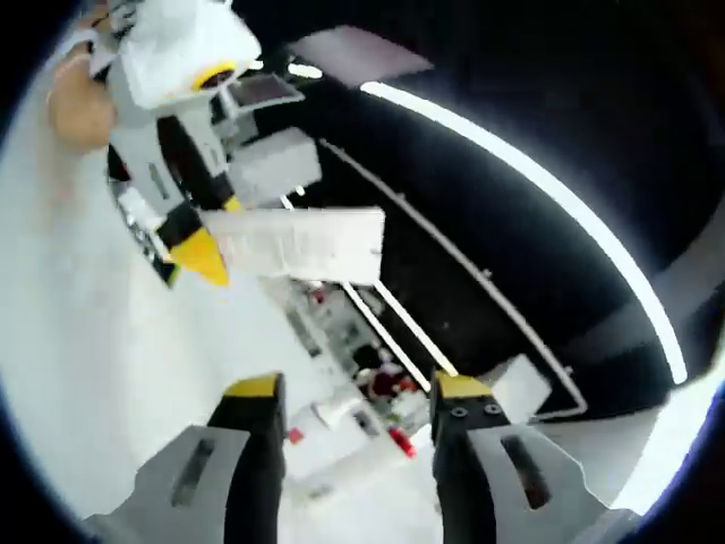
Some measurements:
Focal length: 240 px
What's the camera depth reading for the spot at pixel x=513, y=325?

2463 mm

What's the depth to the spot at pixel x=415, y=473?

1785 mm

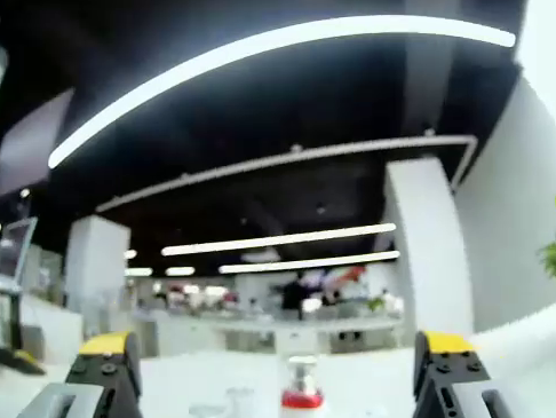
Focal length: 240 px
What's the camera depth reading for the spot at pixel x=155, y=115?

2353 mm

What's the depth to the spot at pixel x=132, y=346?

78 mm

